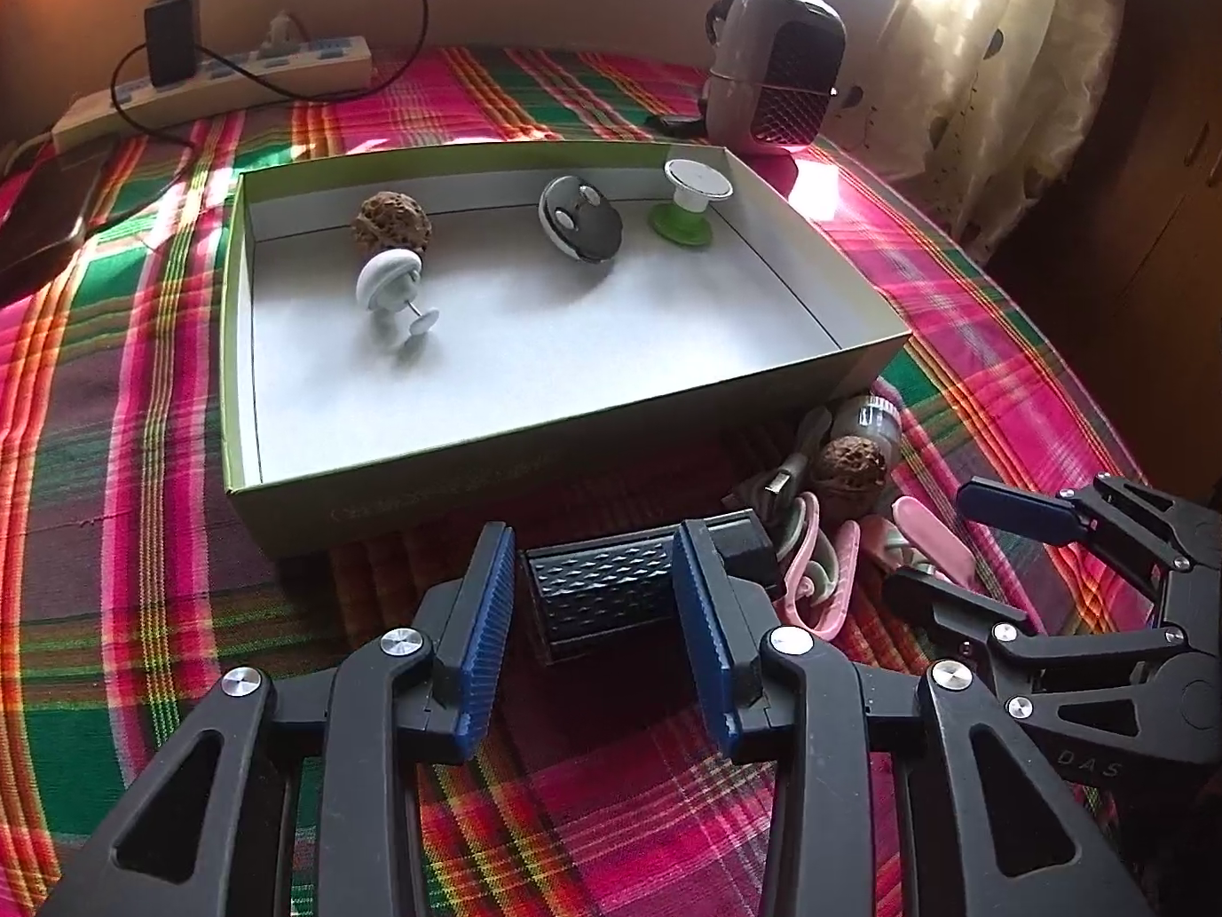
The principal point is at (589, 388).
Question: In the camera's frame, with x right, y down, z forward, what is the (x, y, z) position of the walnut in millimetres?
Answer: (-73, -64, 181)

Question: position of the white knob wrt camera, x right, y down, z forward, units millimetres?
Answer: (-67, -37, 172)

Question: Where is the green-and-white spool located with respect to the camera? Answer as x, y, z in millimetres, with axes x right, y down, z forward.
Answer: (45, -92, 246)

